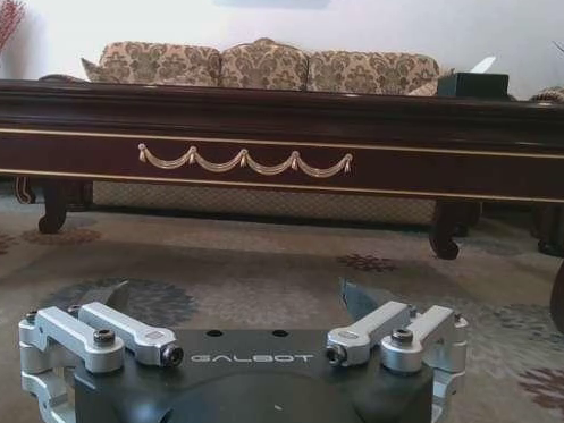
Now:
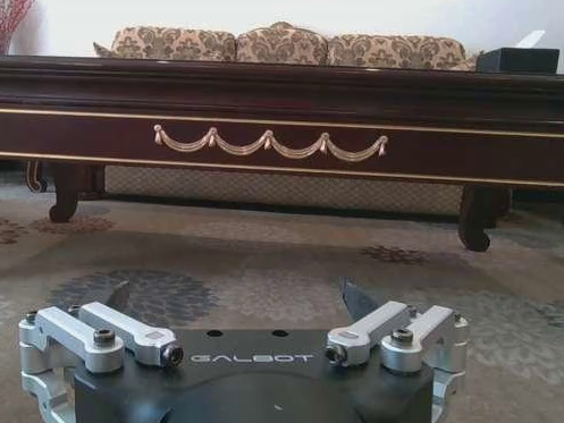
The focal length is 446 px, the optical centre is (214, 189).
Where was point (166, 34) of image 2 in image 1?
[152, 50]
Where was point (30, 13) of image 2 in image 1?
[19, 27]
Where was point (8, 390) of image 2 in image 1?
[3, 391]
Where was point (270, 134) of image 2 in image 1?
[245, 152]
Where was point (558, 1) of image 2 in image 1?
[525, 21]
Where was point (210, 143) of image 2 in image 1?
[190, 161]
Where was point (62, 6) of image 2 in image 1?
[51, 21]
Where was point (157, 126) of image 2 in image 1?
[141, 145]
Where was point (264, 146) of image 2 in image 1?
[240, 164]
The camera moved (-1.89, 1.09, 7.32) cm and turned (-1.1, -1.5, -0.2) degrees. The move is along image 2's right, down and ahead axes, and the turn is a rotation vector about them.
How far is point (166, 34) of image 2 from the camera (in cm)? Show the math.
Same point in image 1: (152, 50)
Lens distortion: small
With the camera's turn undone = (152, 50) rotated by (1.1, 1.5, 0.2) degrees = (164, 41)
Shift in y = 41 − 34 = 7 px, too small to triangulate
Depth by eye ≈ 261.8 cm
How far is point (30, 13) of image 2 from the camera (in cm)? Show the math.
Same point in image 1: (19, 27)
Lens distortion: small
With the camera's turn undone = (19, 27) rotated by (1.1, 1.5, 0.2) degrees = (32, 18)
Shift in y = 18 − 13 = 5 px, too small to triangulate
Depth by eye ≈ 296.4 cm
